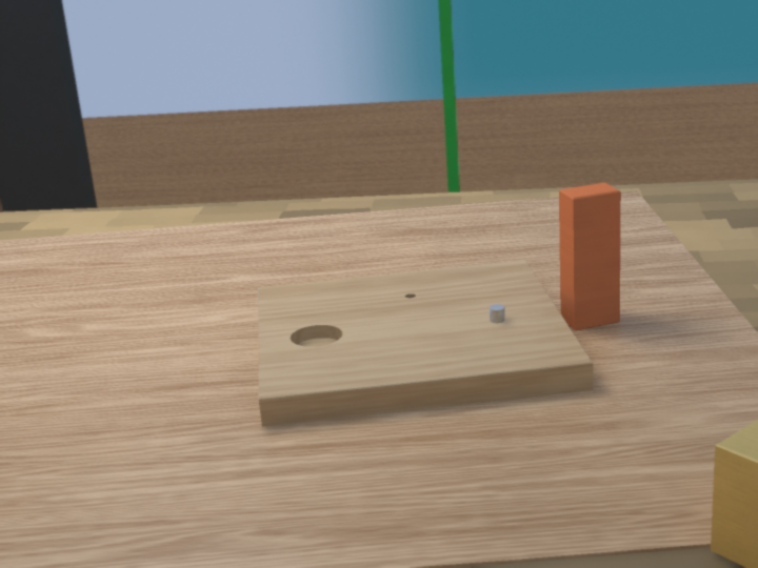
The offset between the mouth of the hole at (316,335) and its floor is 0.3 inches.
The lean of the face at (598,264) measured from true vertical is 0 deg.
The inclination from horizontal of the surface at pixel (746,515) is 90 deg.
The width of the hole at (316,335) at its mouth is 1.1 inches.
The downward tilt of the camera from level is 21 deg.
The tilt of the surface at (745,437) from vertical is 90 deg.
